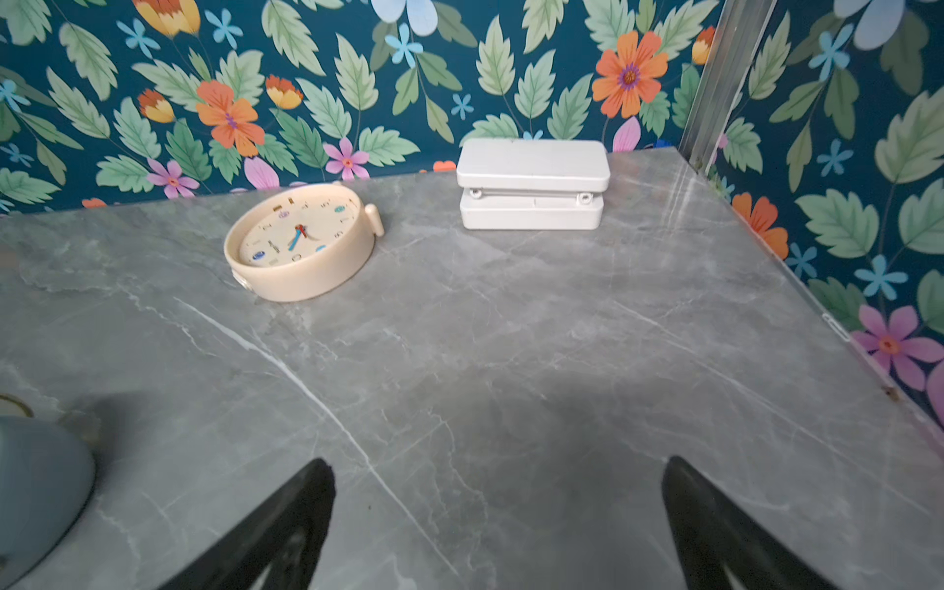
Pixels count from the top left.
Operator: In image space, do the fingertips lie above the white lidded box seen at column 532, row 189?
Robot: No.
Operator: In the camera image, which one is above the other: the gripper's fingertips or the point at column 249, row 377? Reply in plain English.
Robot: In the camera image, the point at column 249, row 377 is above the gripper's fingertips.
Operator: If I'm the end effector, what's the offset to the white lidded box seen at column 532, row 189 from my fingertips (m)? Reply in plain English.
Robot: Along the gripper's own axes, the white lidded box is offset from the fingertips by 0.039m to the right, 0.027m up and 0.232m forward.
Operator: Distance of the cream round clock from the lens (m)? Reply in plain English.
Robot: The cream round clock sits 0.297m from the camera.
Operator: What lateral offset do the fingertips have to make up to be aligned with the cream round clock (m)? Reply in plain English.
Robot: Taken left-right from the claw, the cream round clock is located 0.169m to the left.
